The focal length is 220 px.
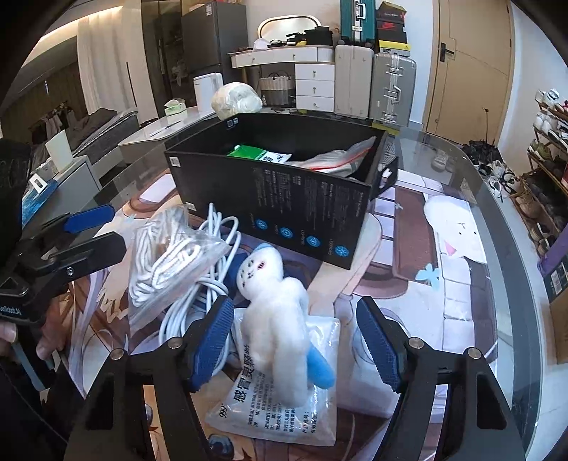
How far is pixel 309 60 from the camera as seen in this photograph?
132.6cm

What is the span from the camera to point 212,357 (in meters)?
0.077

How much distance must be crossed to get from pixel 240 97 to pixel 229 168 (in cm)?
44.0

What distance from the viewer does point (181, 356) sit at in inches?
2.59

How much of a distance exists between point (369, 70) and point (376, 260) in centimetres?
181.8

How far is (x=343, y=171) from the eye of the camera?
151mm

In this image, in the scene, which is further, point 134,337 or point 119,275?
point 119,275

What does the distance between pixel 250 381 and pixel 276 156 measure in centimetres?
21.9

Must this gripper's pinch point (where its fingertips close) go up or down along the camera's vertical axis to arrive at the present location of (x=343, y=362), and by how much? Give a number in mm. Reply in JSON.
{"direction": "down", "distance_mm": 34}

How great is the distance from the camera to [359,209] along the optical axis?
119 millimetres

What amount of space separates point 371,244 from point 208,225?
13.0cm

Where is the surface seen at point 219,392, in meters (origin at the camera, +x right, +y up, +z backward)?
(-0.044, -0.087, -0.102)

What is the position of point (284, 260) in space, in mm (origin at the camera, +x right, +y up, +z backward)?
(-8, -11, -169)

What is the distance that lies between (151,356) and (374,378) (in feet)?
0.386

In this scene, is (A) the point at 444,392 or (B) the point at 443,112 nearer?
(A) the point at 444,392

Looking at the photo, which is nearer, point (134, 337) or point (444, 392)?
point (444, 392)

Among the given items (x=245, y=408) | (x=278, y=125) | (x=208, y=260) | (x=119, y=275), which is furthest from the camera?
(x=278, y=125)

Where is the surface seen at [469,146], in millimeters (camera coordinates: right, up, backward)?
(1575, 891, -1334)

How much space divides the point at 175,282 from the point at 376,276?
13.8 centimetres

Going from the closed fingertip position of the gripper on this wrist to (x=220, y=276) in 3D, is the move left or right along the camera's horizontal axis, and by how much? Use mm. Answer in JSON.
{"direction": "left", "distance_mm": 48}

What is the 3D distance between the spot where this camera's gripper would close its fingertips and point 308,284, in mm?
28

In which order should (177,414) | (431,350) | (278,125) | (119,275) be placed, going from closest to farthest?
1. (177,414)
2. (431,350)
3. (119,275)
4. (278,125)

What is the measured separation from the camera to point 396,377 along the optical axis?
0.200 ft

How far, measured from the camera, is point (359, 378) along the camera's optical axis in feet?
0.355

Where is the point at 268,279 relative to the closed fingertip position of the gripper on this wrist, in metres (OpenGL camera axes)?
(-0.015, 0.019, 0.016)

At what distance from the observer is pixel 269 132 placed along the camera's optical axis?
231mm

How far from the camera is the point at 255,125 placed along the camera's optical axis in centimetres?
23.0
